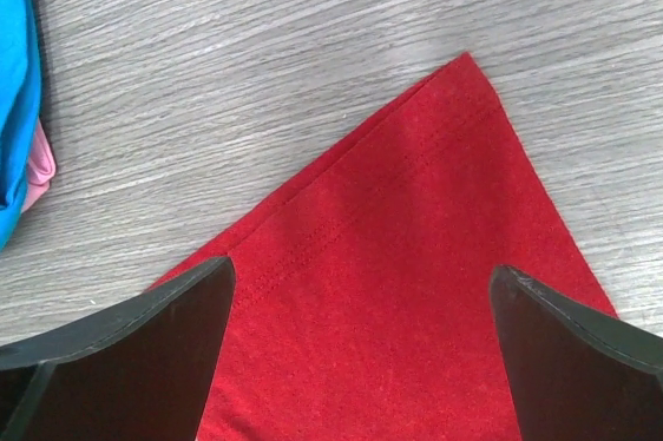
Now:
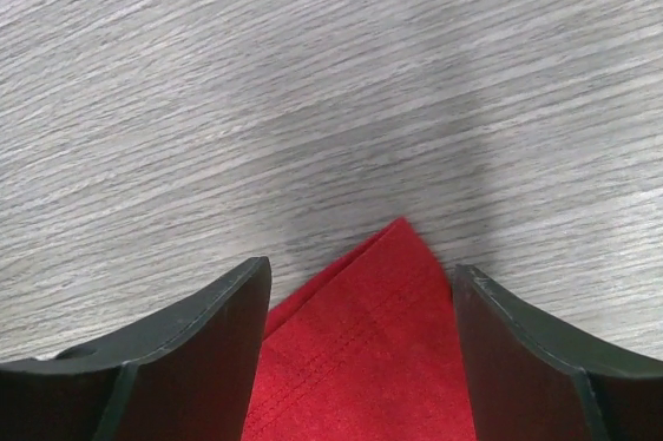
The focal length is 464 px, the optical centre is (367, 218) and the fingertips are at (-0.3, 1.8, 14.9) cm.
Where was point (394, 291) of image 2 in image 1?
[450, 120]
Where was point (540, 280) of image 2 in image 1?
[588, 108]
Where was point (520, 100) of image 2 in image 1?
out of view
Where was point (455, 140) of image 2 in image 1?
out of view
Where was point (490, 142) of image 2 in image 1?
out of view
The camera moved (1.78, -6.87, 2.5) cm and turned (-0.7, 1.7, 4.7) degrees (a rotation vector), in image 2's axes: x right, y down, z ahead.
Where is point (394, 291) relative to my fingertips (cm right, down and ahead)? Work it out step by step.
Same point in image 1: (450, 120)
Lens distortion: small
Corrected for the turn = (450, 120) rotated by (0.7, -1.7, -4.7) degrees = (428, 109)
Disparity in y = 109 - 291 = -182 px
Pixels from centre = 109 - 218 = -109 px
Depth = (focal length * move down - pixels from centre * move ahead) / disparity = (464 * (-6.87) - (-109) * 2.5) / (-182) = (-3187.68 - (-272.5)) / (-182) = -2915.18 / (-182) = 16.0 cm
Right of the camera = (x - centre x) * depth / focal length = (394 - 367) * 16.0 / 464 = 0.9 cm
Down from the camera = (y - centre y) * depth / focal length = (291 - 218) * 16.0 / 464 = 2.5 cm
Offset = (right, down, depth) - fingertips = (0.9, 2.5, 16.0) - (-0.3, 1.8, 14.9) = (1.2, 0.7, 1.1) cm
Is that point where the fingertips would close? maybe
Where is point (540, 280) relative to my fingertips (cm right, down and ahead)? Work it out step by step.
Same point in image 1: (588, 108)
Lens distortion: small
Corrected for the turn = (588, 108) rotated by (0.7, -1.7, -4.7) degrees = (562, 86)
Disparity in y = 86 - 280 = -194 px
Pixels from centre = 86 - 218 = -132 px
Depth = (focal length * move down - pixels from centre * move ahead) / disparity = (464 * (-6.87) - (-132) * 2.5) / (-194) = (-3187.68 - (-330)) / (-194) = -2857.68 / (-194) = 14.7 cm
Right of the camera = (x - centre x) * depth / focal length = (540 - 367) * 14.7 / 464 = 5.5 cm
Down from the camera = (y - centre y) * depth / focal length = (280 - 218) * 14.7 / 464 = 2.0 cm
Offset = (right, down, depth) - fingertips = (5.5, 2.0, 14.7) - (-0.3, 1.8, 14.9) = (5.8, 0.2, -0.2) cm
Is that point where the fingertips would close? no
